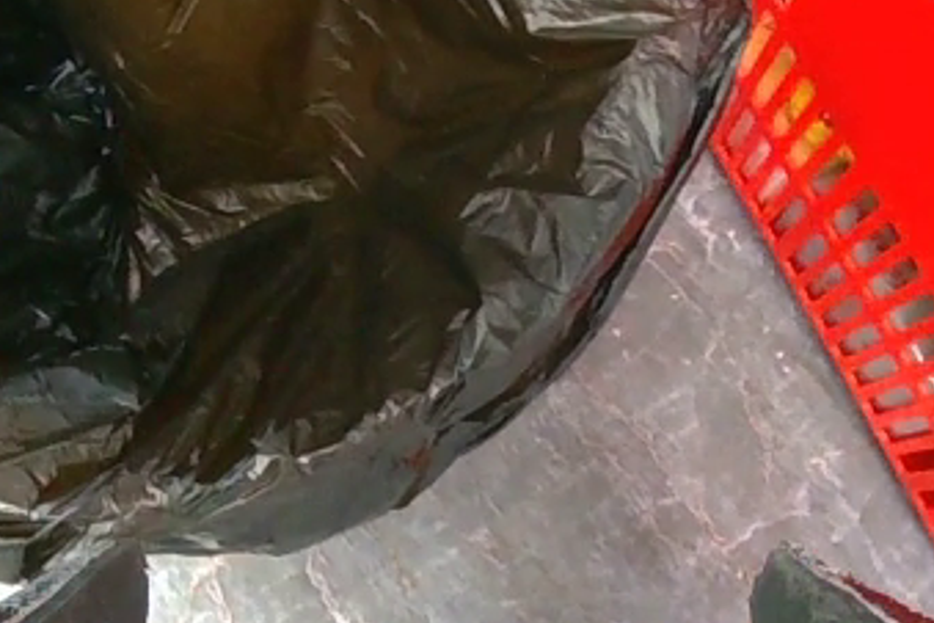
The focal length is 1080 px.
Query: Assuming the gripper stays put, which way should the bag seen at 150,161 be moved to align with it? Answer left or right.
Result: right
Query: Does a forward translation of 10 cm leave the gripper's fingertips short of the point level with the bag seen at 150,161?
Result: yes
